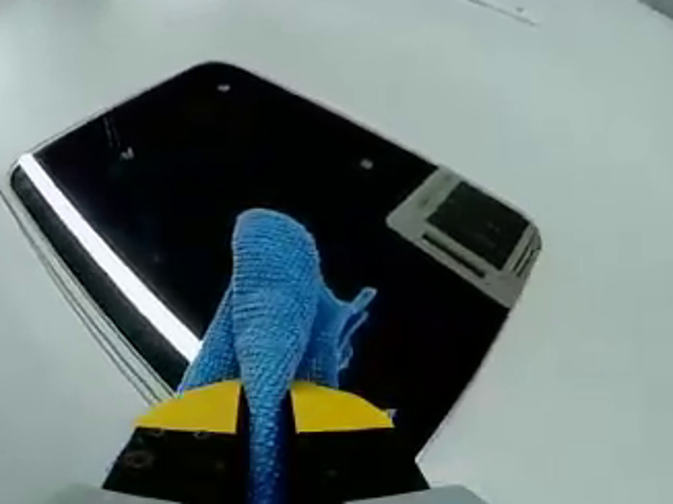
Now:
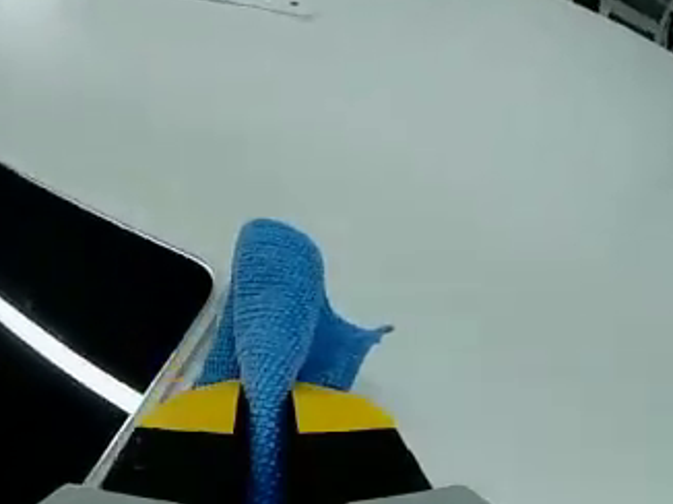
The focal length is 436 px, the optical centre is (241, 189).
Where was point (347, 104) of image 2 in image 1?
[574, 100]
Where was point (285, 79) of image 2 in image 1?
[518, 67]
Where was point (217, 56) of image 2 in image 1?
[453, 35]
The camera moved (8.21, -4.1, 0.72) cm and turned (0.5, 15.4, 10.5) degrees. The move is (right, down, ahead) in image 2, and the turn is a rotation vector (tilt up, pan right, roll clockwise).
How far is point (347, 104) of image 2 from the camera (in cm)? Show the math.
Match in image 1: (574, 100)
Lens distortion: too large to triangulate
Depth by eye ≈ 30.0 cm
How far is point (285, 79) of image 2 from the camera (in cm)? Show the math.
Match in image 1: (518, 67)
Lens distortion: too large to triangulate
Depth by eye ≈ 32.5 cm
